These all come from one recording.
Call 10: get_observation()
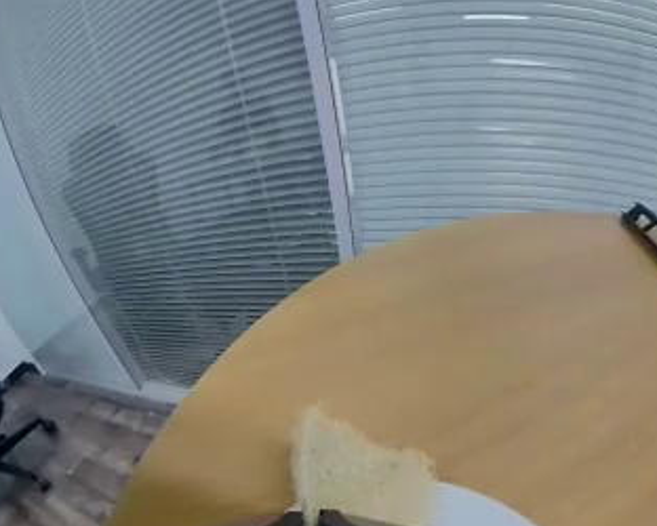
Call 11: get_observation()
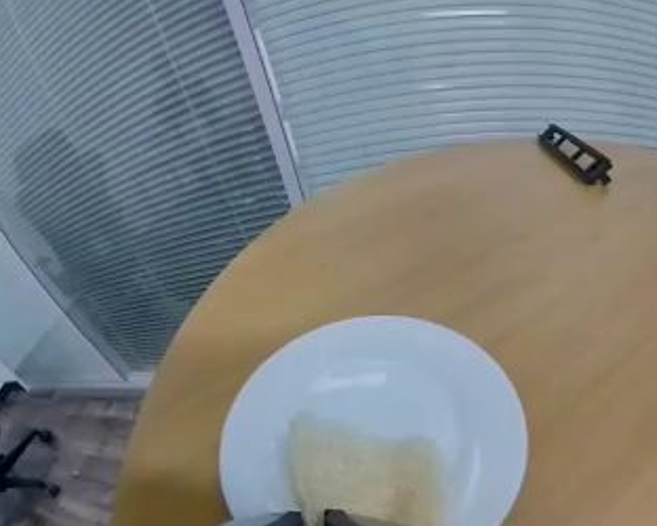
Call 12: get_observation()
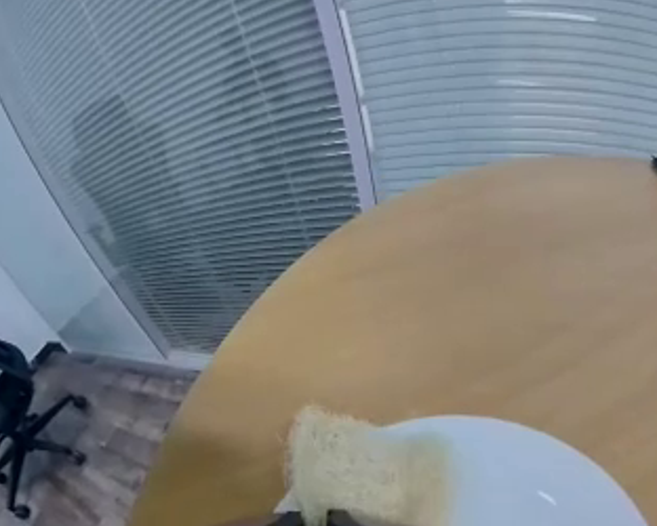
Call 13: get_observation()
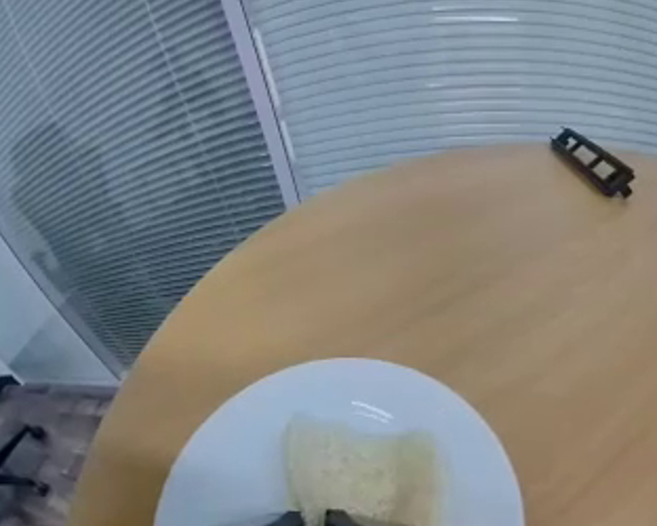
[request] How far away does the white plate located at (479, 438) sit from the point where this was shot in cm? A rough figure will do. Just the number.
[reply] 11
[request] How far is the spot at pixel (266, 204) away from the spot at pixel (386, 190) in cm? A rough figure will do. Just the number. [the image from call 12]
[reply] 29
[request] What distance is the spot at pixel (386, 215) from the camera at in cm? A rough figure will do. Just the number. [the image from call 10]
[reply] 65
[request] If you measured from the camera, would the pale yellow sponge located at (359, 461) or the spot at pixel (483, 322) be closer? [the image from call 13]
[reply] pale yellow sponge located at (359, 461)
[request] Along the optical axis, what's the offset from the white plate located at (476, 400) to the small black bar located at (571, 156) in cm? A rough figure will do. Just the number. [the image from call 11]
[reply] 29
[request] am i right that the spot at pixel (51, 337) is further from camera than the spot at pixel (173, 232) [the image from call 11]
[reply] Yes
